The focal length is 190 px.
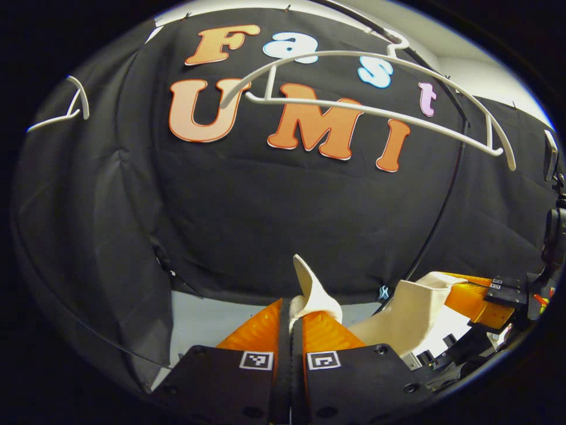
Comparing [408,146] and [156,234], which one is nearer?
[408,146]

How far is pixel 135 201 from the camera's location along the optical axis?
0.66 metres

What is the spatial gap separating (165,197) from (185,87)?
21.27 inches

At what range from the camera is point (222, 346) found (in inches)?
2.71

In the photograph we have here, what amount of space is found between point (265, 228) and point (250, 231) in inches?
2.79

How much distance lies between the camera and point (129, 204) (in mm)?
627

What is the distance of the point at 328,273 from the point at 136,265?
1012 mm

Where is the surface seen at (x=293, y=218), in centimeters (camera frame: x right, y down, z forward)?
(4.6, 2.8, 83.5)

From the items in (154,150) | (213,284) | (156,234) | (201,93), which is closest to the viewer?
(201,93)

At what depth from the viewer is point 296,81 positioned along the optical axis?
55.4 cm

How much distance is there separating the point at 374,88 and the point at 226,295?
58.67 inches

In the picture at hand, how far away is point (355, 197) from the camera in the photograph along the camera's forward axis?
788 mm

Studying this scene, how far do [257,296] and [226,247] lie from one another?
1.541 feet

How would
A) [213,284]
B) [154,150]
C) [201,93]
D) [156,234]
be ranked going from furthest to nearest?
[213,284]
[156,234]
[154,150]
[201,93]

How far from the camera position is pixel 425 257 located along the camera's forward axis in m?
0.78

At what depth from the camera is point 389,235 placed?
0.86 meters

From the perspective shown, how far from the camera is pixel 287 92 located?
0.57 m

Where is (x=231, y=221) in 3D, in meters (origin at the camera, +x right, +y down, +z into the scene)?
(-0.230, 0.046, 0.816)

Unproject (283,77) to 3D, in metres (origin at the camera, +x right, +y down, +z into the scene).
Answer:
(-0.002, -0.580, 0.540)

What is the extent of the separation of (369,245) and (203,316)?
3.523 ft

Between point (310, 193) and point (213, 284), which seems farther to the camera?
point (213, 284)

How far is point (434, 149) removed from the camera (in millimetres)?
632

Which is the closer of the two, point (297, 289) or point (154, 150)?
point (154, 150)
